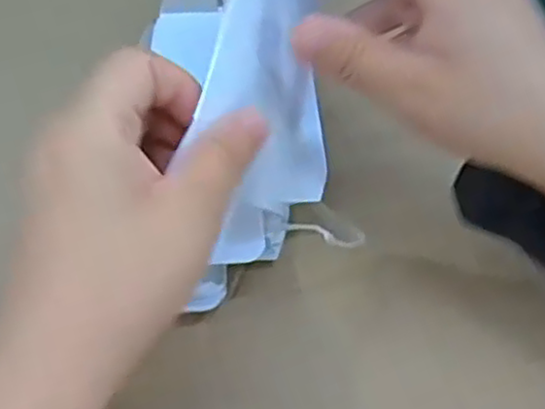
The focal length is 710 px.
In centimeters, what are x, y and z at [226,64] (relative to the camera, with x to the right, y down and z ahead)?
(-1.6, -5.0, 24.5)

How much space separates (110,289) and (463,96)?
0.130 meters

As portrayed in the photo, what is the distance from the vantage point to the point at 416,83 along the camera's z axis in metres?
0.238

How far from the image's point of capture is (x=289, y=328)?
338mm

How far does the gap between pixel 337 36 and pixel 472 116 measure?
53 millimetres

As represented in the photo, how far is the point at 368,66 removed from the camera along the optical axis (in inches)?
9.54

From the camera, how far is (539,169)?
0.243 m

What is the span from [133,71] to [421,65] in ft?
0.315

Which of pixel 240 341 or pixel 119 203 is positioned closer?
pixel 119 203

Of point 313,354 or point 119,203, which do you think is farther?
point 313,354

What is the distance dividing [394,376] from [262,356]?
6.1 cm

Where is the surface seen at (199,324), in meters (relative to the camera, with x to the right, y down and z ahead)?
(-0.034, 0.055, 0.331)

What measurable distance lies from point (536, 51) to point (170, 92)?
0.123 meters

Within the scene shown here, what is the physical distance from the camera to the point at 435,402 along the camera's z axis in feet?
1.073

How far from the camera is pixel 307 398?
0.330m

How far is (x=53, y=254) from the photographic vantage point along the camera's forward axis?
0.205m

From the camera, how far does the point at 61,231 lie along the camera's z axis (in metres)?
0.205

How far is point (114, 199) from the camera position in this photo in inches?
8.09

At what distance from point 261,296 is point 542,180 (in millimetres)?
145

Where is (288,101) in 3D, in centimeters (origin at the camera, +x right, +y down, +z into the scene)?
(0.6, -4.3, 29.0)
